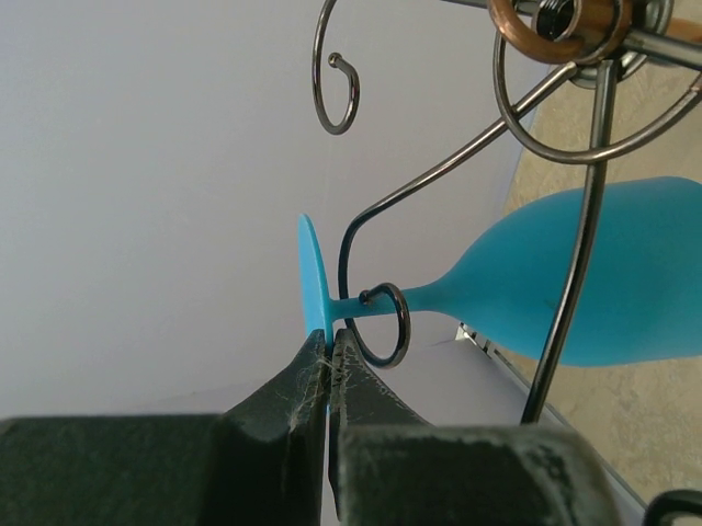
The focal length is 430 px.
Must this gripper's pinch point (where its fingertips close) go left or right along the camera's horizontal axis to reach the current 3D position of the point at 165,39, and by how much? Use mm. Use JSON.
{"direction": "left", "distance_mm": 144}

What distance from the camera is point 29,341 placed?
420 mm

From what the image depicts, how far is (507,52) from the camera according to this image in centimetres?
45.4

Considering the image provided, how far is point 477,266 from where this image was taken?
0.15 meters

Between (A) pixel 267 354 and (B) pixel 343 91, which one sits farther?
(A) pixel 267 354

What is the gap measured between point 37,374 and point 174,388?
140 millimetres

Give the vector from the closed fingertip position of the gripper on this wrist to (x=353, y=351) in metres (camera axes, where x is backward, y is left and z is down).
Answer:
(0.029, -0.007, -0.001)

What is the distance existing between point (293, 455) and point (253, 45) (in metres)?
0.38

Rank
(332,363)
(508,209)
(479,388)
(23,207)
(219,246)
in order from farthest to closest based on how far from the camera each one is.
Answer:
(479,388) > (508,209) > (219,246) > (23,207) > (332,363)

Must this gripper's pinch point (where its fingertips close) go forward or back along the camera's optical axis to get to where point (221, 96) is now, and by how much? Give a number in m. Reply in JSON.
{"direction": "forward", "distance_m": 0.224}

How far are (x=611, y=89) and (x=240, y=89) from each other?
1.142ft

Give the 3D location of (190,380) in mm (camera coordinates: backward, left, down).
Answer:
(-522, 204, 140)

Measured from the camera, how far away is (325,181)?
45.3 centimetres

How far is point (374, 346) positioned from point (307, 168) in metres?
0.29

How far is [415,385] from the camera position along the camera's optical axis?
0.59m

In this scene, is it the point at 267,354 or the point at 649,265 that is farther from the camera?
the point at 267,354

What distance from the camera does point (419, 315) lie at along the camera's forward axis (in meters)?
0.63

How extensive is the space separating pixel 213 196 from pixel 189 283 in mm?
102

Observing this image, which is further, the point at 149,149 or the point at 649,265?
the point at 149,149

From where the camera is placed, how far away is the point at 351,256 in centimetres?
52.0

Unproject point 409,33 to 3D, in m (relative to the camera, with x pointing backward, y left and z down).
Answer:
(-0.405, -0.051, -0.223)

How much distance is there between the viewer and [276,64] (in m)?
0.38

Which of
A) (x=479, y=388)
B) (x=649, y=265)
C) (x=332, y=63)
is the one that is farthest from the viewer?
(x=479, y=388)

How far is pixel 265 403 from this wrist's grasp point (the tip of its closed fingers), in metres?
0.07

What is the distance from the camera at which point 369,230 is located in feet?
1.67

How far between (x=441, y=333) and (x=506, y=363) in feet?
0.35

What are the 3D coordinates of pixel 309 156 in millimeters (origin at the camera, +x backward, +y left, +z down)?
(-432, 47, -112)
